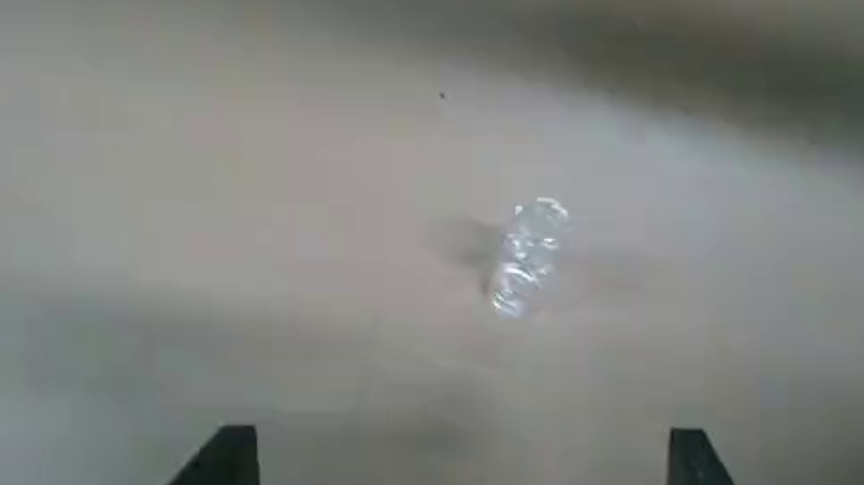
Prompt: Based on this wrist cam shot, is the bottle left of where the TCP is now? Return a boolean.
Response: False

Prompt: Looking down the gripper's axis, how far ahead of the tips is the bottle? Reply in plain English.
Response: Something like 22.4 centimeters.

